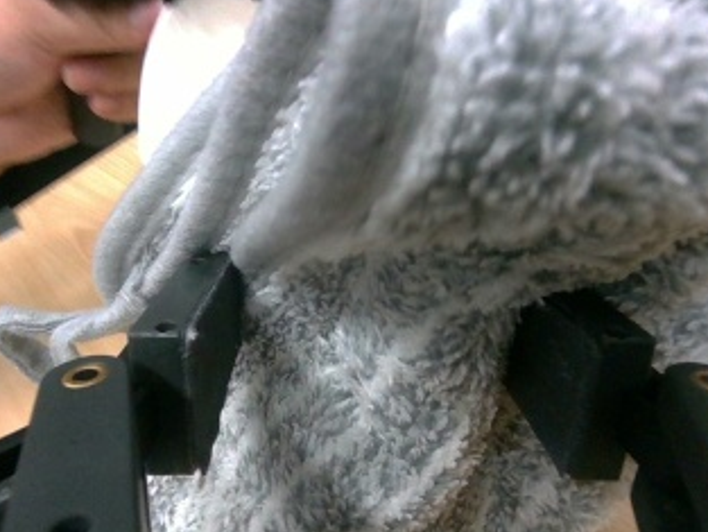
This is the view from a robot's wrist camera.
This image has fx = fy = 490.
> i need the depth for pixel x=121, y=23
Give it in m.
Roughly 0.182 m.
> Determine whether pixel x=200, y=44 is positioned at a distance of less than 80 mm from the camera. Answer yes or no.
No.
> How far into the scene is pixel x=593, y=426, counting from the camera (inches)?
About 3.0 in.
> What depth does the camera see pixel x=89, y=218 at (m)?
0.382 m or so.
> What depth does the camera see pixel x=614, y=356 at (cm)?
Roughly 7.3 cm.
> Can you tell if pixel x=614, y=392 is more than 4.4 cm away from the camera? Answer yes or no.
Yes.
